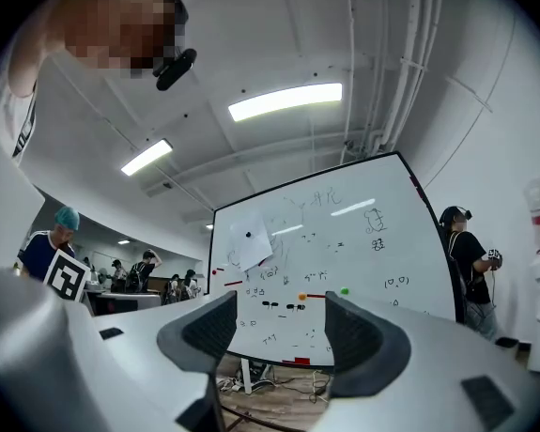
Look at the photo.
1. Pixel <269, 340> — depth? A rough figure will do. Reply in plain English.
Depth: 49 centimetres.
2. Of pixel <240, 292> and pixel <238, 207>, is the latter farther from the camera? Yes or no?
yes
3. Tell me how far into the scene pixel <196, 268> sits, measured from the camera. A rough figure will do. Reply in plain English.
512 centimetres from the camera.
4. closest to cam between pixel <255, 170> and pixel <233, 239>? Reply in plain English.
Pixel <233, 239> is nearer the lens.
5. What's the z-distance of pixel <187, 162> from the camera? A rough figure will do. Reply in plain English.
Somewhere near 285 centimetres.
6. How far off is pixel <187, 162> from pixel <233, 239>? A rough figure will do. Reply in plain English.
Looks like 293 centimetres.
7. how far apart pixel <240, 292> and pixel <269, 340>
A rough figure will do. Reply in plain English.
Around 26 centimetres.
